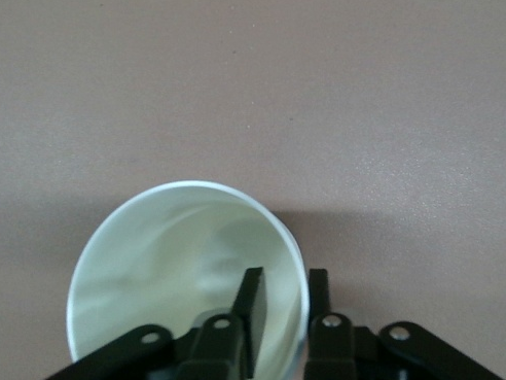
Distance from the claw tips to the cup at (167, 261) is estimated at 2.0in.
